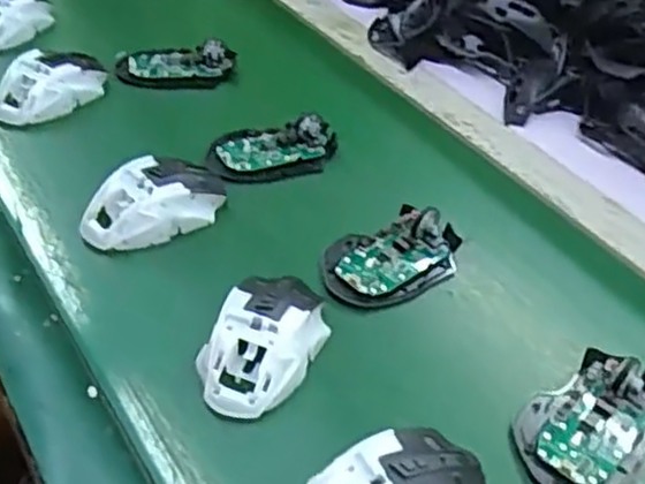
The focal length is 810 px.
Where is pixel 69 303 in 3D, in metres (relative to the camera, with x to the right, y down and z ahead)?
(-0.177, 0.043, 0.560)

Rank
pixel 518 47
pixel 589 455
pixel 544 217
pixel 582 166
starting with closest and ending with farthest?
1. pixel 589 455
2. pixel 544 217
3. pixel 582 166
4. pixel 518 47

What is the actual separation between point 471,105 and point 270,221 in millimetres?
279

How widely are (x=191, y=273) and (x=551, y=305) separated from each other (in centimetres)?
26.8

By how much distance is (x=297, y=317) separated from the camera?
0.52 metres

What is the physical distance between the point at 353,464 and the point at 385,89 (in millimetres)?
474

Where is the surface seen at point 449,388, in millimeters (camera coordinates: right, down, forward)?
(84, 97, 532)

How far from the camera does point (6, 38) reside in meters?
0.81

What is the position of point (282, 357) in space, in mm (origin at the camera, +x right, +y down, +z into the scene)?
(-25, 72, 502)

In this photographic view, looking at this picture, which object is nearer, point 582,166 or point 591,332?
point 591,332

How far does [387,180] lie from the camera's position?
0.70m

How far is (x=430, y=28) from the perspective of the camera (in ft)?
2.84

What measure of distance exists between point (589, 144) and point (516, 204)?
0.14m

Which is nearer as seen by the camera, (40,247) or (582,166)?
(40,247)

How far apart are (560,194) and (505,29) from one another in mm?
232

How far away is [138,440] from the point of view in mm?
475

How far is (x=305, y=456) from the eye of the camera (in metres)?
0.48

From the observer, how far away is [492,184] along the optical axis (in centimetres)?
70.7

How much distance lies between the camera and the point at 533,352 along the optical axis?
0.56 m

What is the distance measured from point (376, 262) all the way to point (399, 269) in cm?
1.8

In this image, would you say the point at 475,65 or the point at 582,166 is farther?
the point at 475,65

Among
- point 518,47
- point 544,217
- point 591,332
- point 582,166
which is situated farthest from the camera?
point 518,47

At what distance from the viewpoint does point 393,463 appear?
0.44m
